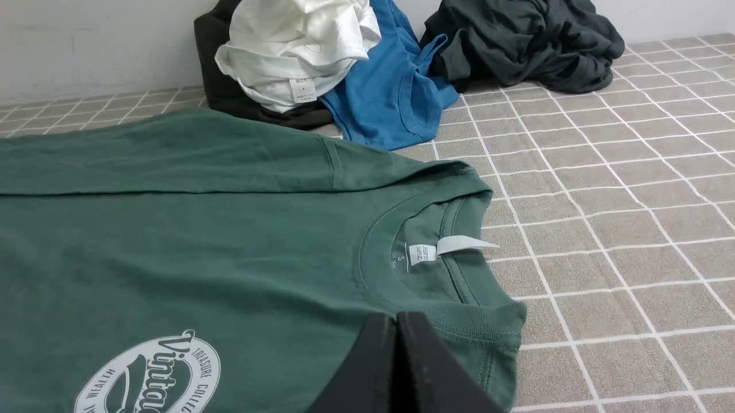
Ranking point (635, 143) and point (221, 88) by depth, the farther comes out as point (221, 88).
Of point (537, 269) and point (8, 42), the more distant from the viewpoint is point (8, 42).
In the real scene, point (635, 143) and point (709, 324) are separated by twenty-three centimetres, point to point.
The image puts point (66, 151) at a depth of fifty-eight centimetres.
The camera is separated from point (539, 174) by forty-six centimetres.
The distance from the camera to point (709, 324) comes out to thirty centimetres.
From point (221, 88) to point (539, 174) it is thirty-nine centimetres.
